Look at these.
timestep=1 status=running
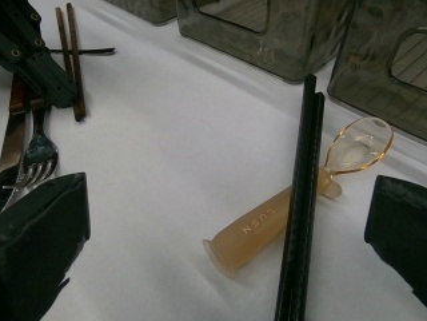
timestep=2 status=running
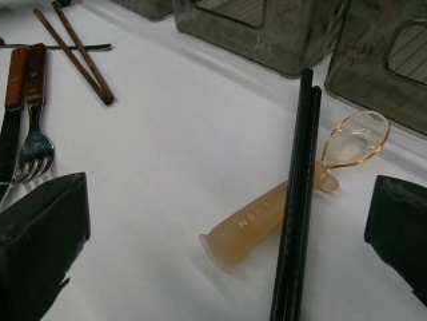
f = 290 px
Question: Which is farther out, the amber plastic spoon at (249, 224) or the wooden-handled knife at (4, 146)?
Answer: wooden-handled knife

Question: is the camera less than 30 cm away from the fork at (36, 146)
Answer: yes

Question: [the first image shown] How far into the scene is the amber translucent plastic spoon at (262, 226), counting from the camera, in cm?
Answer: 14.0

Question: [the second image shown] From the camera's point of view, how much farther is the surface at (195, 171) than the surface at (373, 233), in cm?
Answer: 9.3

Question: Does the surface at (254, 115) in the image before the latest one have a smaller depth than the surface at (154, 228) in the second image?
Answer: no

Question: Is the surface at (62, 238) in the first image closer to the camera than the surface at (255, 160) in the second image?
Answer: yes

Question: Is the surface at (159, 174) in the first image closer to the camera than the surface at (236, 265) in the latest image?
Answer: no

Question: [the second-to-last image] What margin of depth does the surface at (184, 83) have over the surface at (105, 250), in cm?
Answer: 9.4

